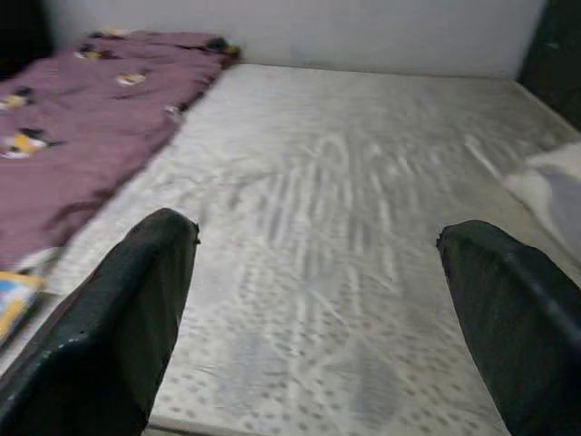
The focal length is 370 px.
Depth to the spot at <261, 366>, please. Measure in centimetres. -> 44.6 centimetres
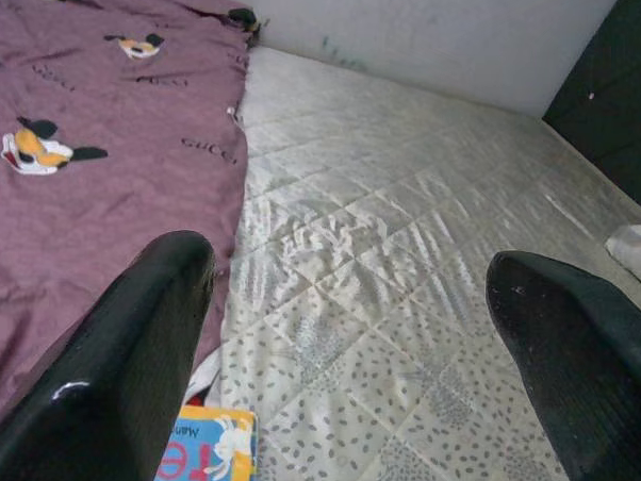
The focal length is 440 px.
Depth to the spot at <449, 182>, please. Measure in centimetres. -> 94.5 centimetres
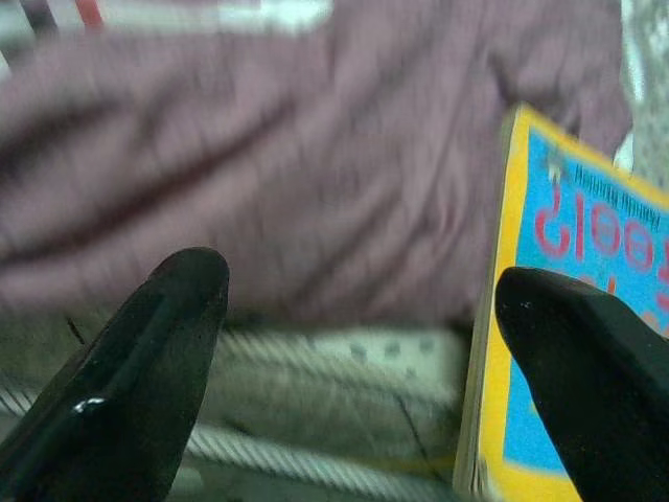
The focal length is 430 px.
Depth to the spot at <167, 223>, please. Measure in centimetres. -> 10.6 centimetres
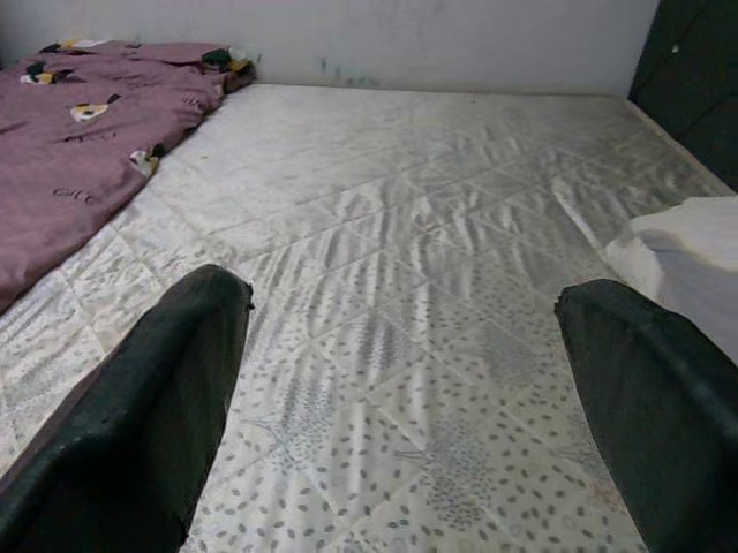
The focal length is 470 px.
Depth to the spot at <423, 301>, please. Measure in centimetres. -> 61.5 centimetres
